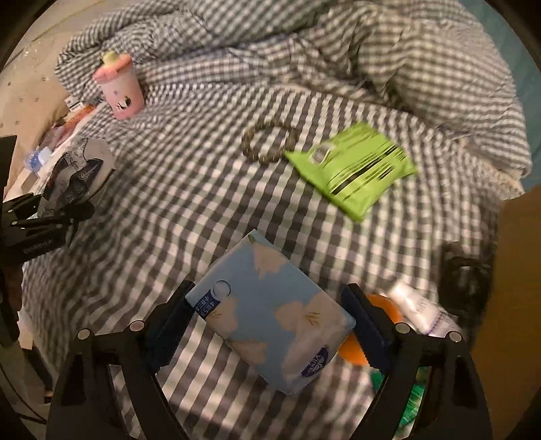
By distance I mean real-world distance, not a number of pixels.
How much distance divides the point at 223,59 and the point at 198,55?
2.34 inches

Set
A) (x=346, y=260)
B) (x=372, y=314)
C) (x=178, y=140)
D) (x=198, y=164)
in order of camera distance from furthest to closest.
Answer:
(x=178, y=140) → (x=198, y=164) → (x=346, y=260) → (x=372, y=314)

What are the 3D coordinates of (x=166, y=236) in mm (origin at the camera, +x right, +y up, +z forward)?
(-102, -9, 189)

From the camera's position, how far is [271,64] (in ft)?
0.987

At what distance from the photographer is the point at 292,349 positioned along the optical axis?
8.2 centimetres

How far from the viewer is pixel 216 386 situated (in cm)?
12.8

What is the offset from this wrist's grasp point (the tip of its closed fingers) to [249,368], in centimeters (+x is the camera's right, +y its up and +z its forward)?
(-1.8, -7.4, 0.8)

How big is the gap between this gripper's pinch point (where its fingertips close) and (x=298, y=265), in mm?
52

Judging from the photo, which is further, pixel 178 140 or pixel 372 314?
pixel 178 140

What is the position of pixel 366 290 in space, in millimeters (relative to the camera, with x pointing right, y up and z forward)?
(84, -55, 164)

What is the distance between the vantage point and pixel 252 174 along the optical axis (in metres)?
0.223

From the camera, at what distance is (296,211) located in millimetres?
200

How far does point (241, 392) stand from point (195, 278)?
0.106 meters

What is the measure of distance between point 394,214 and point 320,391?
18.5 centimetres

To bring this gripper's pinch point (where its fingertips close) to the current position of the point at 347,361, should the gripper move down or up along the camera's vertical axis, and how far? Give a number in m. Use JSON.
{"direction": "down", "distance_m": 0.073}

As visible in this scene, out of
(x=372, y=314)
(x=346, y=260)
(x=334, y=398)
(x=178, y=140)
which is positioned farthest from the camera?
(x=178, y=140)

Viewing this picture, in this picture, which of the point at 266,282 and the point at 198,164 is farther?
the point at 198,164

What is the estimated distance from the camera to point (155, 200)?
210 millimetres

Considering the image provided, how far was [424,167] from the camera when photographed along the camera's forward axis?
0.723 ft

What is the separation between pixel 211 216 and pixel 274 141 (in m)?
0.125

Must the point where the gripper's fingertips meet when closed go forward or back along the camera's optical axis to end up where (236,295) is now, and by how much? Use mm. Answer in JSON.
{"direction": "back", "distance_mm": 38}

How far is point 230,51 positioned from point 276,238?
1.217ft

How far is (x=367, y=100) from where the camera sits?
0.288m

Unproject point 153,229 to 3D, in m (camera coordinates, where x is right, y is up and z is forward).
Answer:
(-0.121, -0.002, 0.193)

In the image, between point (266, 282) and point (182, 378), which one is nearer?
point (266, 282)

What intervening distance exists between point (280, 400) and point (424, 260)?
0.602ft

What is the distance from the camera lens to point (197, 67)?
309 mm
